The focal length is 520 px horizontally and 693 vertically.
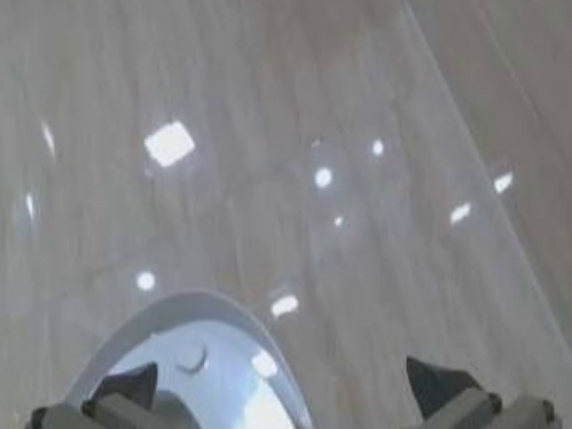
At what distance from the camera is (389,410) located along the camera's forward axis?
2.398ft

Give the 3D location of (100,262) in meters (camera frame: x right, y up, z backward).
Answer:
(-0.356, -0.069, -0.982)

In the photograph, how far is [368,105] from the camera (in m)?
0.919

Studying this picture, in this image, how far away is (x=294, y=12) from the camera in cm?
104.8

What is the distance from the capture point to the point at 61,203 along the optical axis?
1.067 m

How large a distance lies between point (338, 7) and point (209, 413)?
69.1cm

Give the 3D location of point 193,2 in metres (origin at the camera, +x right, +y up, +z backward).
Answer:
(-0.205, 0.351, -1.144)

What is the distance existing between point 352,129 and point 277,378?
471 millimetres

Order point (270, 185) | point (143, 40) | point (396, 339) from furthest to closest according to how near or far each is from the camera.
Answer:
1. point (143, 40)
2. point (270, 185)
3. point (396, 339)

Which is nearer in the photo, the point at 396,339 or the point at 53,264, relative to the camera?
the point at 396,339

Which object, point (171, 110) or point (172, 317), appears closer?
point (172, 317)

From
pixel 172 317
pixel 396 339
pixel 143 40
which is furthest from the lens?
pixel 143 40

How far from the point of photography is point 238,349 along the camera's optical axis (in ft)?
1.812

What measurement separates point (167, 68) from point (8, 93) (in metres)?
0.432

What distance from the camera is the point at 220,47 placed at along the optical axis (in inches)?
42.49

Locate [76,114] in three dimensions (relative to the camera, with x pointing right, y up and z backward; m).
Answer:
(-0.466, 0.166, -1.137)

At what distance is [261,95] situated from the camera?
100.2 cm

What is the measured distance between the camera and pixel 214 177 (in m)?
0.968

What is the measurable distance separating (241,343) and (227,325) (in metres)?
0.029

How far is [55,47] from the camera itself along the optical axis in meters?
1.227

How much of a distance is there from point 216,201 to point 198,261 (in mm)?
90

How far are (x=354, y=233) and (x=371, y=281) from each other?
0.069 meters

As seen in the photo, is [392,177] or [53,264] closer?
[392,177]
